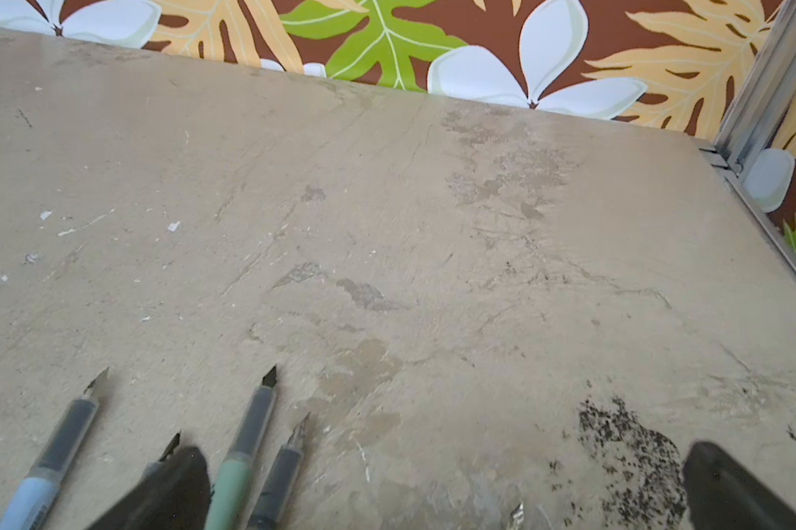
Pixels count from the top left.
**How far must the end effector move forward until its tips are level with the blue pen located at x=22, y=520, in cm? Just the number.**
3.8

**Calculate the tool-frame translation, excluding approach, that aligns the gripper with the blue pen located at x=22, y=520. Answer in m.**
left 0.140, down 0.075

